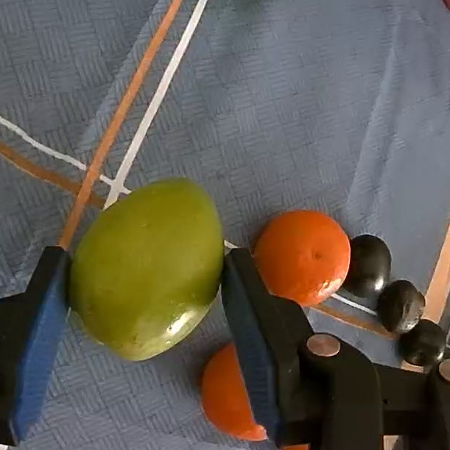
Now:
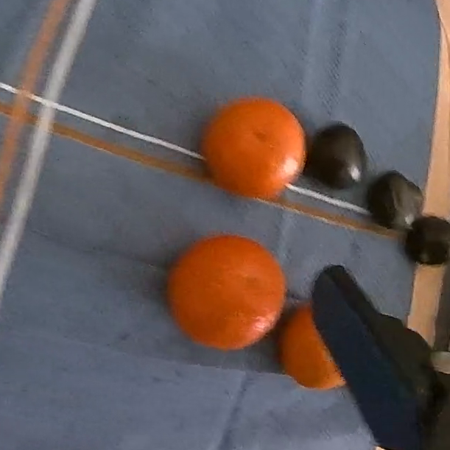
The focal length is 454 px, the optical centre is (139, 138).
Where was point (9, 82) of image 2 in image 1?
[80, 157]
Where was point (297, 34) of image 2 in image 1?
[353, 138]
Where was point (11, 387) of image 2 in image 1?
out of view
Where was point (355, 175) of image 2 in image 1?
[378, 287]
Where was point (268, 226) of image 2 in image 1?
hidden
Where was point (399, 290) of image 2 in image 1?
hidden
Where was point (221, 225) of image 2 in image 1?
hidden
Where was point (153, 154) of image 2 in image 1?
hidden
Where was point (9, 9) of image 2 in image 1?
[86, 68]
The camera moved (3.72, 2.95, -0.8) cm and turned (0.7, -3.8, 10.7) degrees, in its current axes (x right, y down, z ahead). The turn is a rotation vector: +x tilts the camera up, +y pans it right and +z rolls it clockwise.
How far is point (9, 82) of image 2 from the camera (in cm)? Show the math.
In image 1: (80, 157)
Lens distortion: too large to triangulate
Estimated depth ≈ 15.5 cm
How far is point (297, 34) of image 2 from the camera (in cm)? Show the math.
In image 1: (353, 138)
Lens distortion: too large to triangulate
Estimated depth ≈ 19.2 cm
